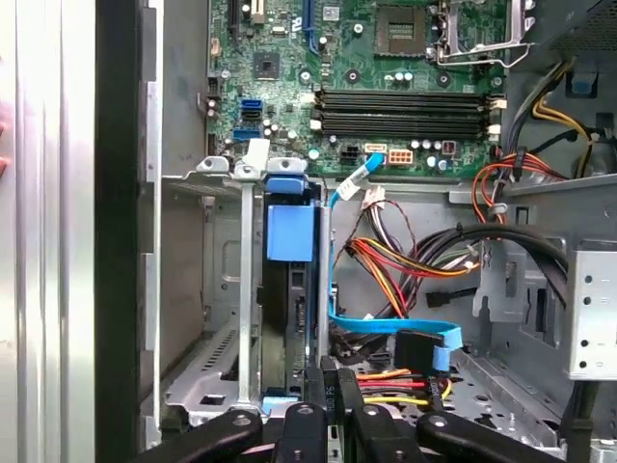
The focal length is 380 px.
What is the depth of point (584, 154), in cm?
27.8
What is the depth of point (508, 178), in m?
0.301
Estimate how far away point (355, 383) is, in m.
0.131
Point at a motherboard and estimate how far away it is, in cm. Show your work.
Pixel: (339, 81)
Opposite edges: (207, 89), (502, 89)
Size in the image = 502 - 207 = 295 px
Actual size: about 24.1 cm
Distance from the camera = focal length * actual size / size in the image = 380 * 24.1 / 295 = 31.0 cm
